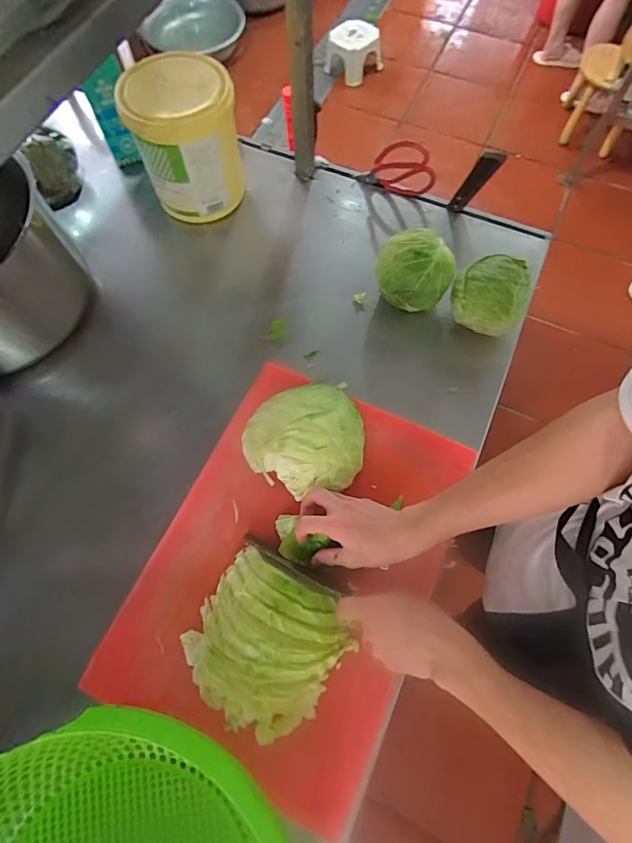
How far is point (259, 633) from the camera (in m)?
0.49
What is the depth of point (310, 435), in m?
0.55
